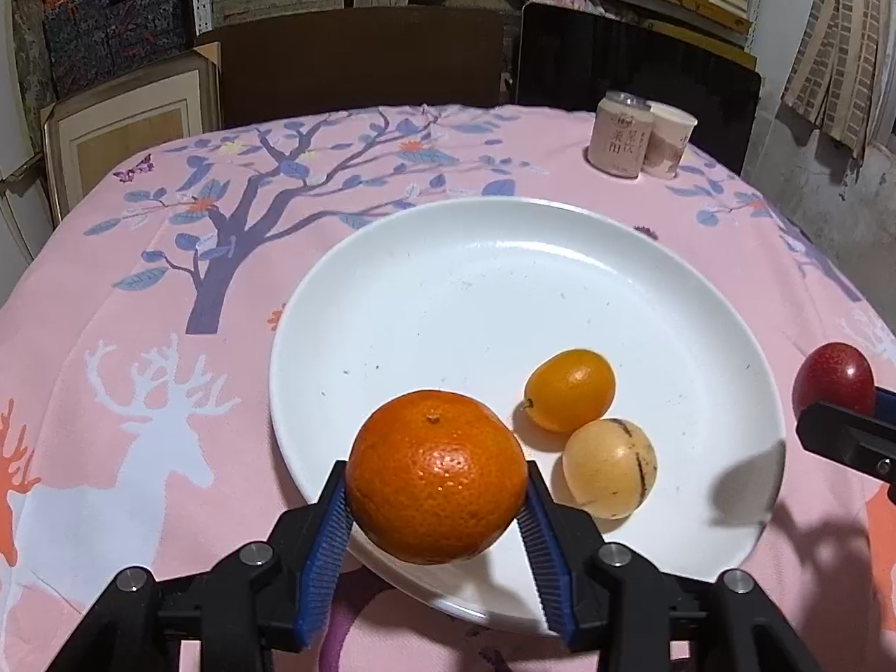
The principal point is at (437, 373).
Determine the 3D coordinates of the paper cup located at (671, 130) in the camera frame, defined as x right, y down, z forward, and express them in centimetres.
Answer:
[27.2, -27.0, 38.5]
